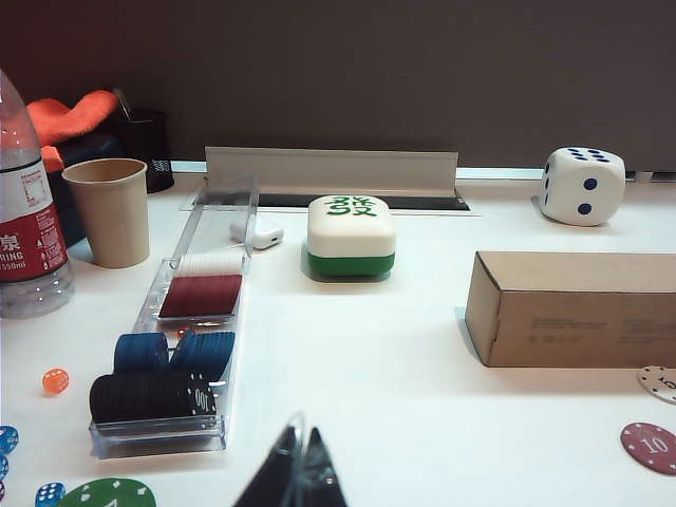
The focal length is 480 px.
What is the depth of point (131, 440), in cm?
28.0
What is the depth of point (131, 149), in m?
0.64
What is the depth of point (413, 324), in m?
0.41
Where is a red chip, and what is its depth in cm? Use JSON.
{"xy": [649, 447], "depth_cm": 29.9}
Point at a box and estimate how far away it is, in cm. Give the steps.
Location: (577, 307)
Opposite edges: (569, 368), (571, 253)
Apparent size = sqrt((571 - 569)^2 + (368 - 253)^2) = 115 px
Actual size: about 9.0 cm
Distance from the camera = focal length * actual size / apparent size = 480 * 9.0 / 115 = 37.6 cm
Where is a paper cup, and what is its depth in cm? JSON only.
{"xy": [107, 209], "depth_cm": 44.9}
